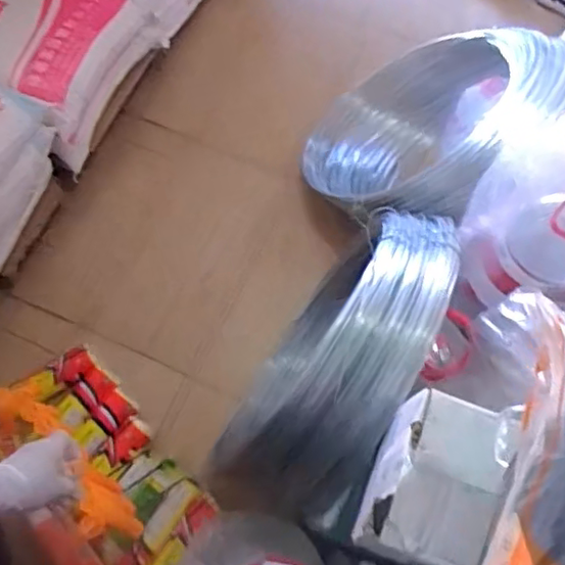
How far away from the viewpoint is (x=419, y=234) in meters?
1.021

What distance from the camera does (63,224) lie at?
5.021 ft

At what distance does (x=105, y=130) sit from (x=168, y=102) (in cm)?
22.0

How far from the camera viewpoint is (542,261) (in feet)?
3.367

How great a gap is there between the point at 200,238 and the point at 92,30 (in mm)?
580

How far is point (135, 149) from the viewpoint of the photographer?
1.652 metres

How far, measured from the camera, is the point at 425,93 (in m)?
1.559

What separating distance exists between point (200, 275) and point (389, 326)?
2.438 ft

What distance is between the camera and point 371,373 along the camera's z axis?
93.4 centimetres

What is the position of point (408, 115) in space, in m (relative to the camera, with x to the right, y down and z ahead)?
(0.321, -0.427, 1.587)

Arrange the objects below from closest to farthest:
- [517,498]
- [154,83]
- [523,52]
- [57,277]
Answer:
[517,498] < [523,52] < [57,277] < [154,83]

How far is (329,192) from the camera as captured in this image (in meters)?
1.443

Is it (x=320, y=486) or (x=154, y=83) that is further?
(x=154, y=83)

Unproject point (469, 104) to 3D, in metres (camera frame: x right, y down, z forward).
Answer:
(0.448, -0.427, 1.494)

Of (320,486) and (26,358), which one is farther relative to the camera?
(26,358)

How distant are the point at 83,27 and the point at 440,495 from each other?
128.8cm

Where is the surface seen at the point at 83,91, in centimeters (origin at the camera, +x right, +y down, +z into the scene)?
(-46.3, -44.4, 139.6)

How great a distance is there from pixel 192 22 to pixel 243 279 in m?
0.796

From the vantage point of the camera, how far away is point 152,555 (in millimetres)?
1174

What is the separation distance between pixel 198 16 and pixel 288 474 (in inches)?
54.58

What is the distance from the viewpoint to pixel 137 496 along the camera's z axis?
1.251 meters

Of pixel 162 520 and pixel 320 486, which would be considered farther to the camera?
pixel 162 520

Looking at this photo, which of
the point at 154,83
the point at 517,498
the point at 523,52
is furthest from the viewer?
the point at 154,83
